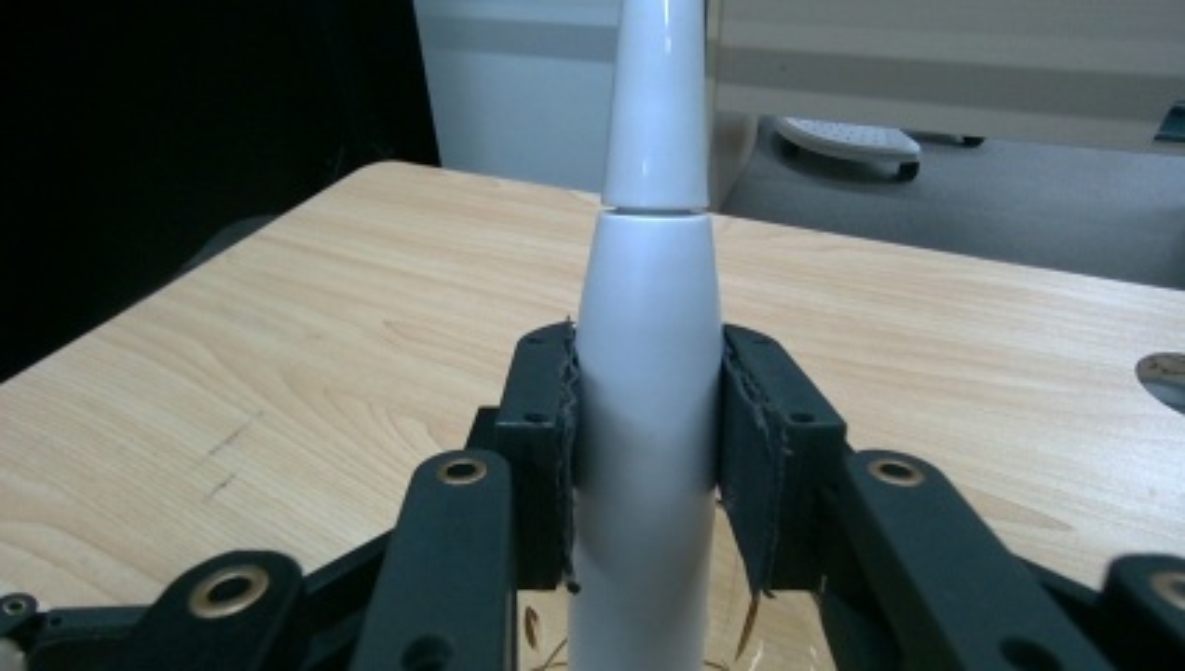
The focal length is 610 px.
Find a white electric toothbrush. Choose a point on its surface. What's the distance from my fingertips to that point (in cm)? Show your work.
Where the fingertips would meet: pixel (639, 370), depth ≈ 11.2 cm
White electric toothbrush: pixel (646, 328), depth ≈ 8.8 cm
Forward = object depth − fingertip depth = 8.8 − 11.2 = -2.4 cm
Right of the fingertips ≈ -0.1 cm
Down from the fingertips ≈ -0.7 cm
Straight-line distance = √(forward² + right² + down²) = √((-2.4)² + (-0.1)² + (-0.7)²) = 2.5 cm
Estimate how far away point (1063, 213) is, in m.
1.534
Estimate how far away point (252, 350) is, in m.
0.331
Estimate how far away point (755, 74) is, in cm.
127.4
